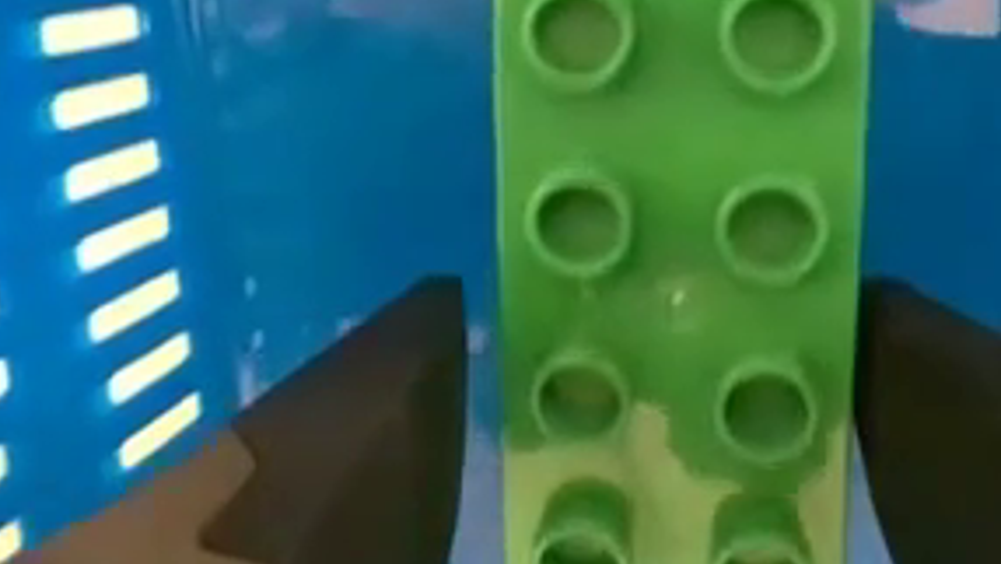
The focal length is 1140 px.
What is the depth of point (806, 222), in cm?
9.9
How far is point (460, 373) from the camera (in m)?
0.093
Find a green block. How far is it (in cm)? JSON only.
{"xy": [673, 267], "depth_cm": 10.2}
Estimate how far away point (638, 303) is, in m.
0.103
